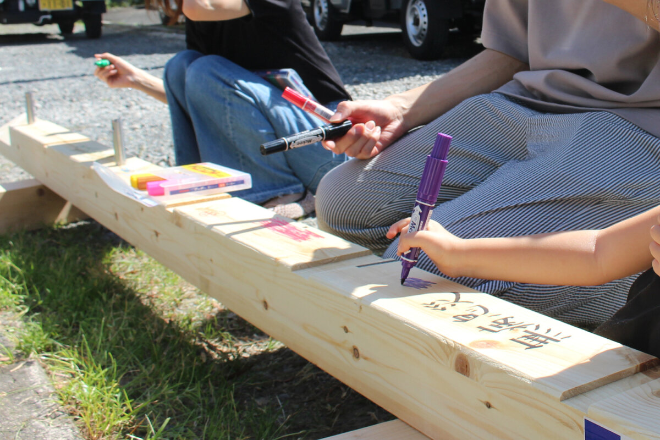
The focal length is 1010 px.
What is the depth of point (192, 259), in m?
1.250
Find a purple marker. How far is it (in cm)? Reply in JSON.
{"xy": [426, 197], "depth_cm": 99.0}
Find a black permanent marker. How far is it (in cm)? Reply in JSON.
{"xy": [306, 138], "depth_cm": 121.3}
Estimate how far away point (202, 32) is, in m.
1.809
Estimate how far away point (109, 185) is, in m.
1.439
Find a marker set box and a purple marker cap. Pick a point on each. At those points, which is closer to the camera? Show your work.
Marker set box: at (191, 181), depth ~ 133.1 cm
Purple marker cap: at (434, 169), depth ~ 98.2 cm
Compare the depths: 98.2 < 133.1
Closer: purple marker cap
